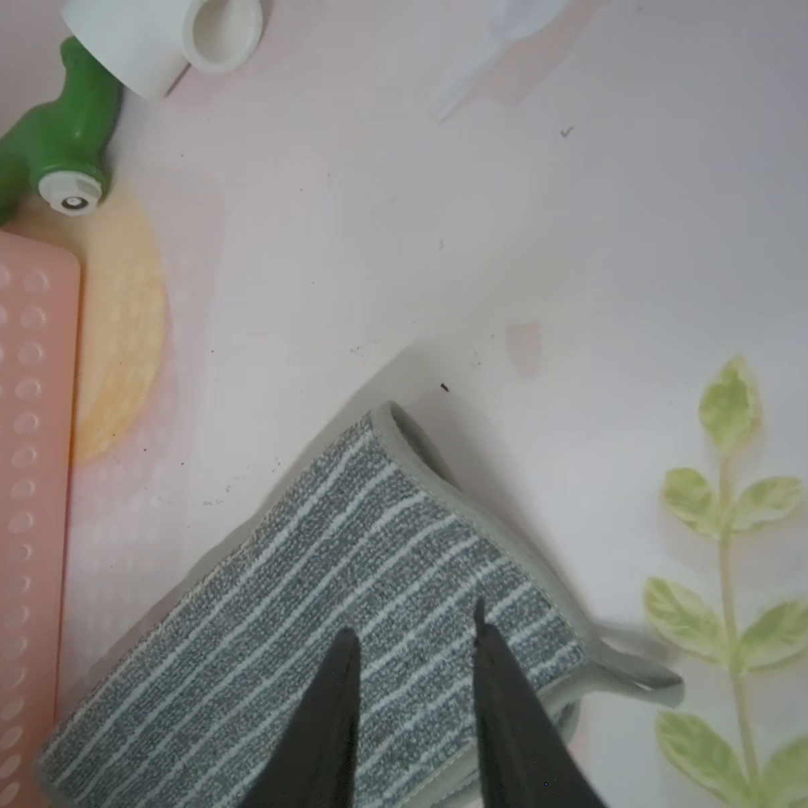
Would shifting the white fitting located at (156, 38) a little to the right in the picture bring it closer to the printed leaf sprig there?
yes
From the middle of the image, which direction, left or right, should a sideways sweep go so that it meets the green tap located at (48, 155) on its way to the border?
left
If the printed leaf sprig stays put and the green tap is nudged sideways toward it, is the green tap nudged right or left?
right
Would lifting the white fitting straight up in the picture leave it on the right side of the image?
no
